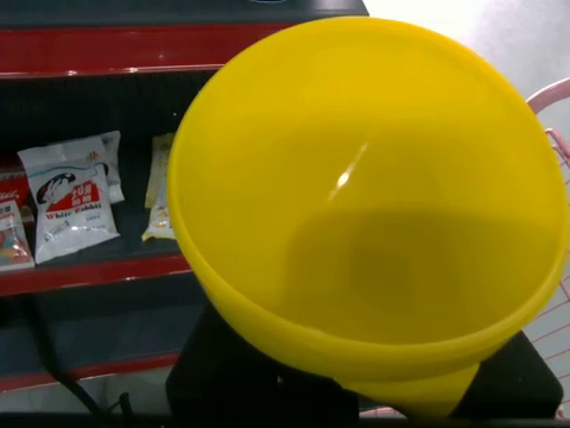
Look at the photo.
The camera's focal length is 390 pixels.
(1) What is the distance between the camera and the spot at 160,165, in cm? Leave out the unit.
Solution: 74
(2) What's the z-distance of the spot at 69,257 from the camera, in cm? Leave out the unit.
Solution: 66
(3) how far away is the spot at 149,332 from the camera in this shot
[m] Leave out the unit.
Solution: 0.96
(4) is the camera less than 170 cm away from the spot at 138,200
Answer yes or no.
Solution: yes
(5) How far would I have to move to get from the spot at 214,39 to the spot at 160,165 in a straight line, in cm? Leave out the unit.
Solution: 42
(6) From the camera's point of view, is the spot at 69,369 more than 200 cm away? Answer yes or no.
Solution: no
